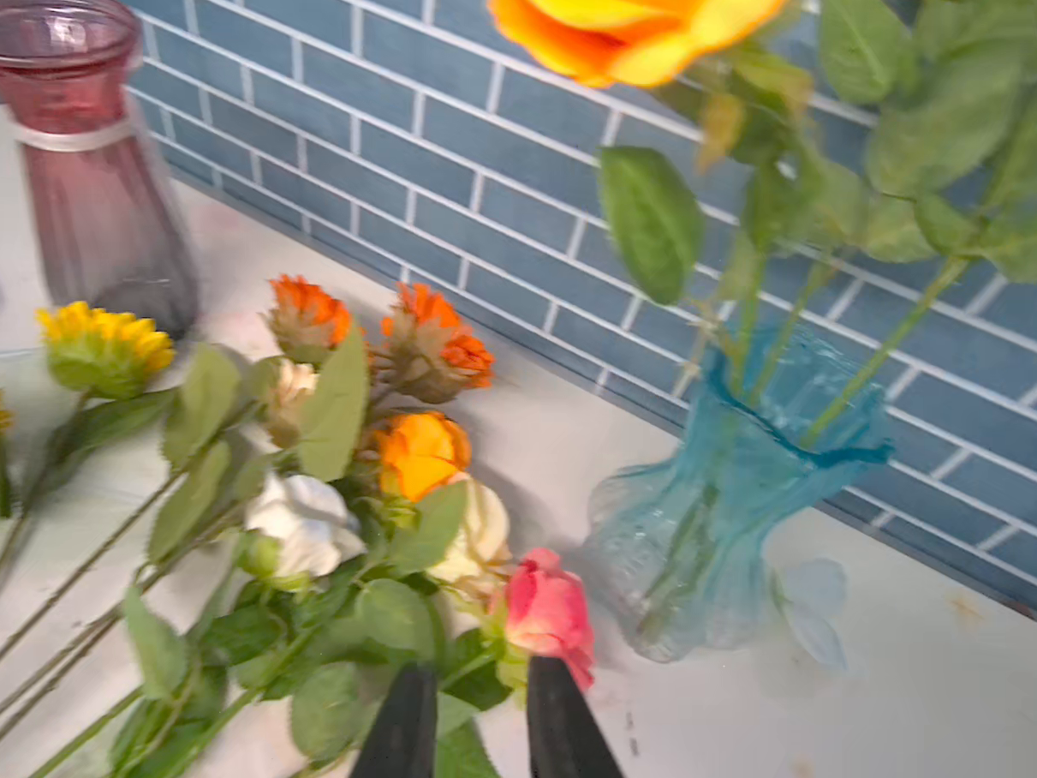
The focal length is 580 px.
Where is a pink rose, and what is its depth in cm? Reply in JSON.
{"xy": [546, 625], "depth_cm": 32.3}
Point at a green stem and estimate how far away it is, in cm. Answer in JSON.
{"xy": [90, 732], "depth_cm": 29.5}
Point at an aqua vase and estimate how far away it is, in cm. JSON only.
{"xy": [683, 517], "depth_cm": 30.3}
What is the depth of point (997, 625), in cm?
43.4
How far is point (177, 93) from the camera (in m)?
0.589
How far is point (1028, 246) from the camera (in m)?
0.227
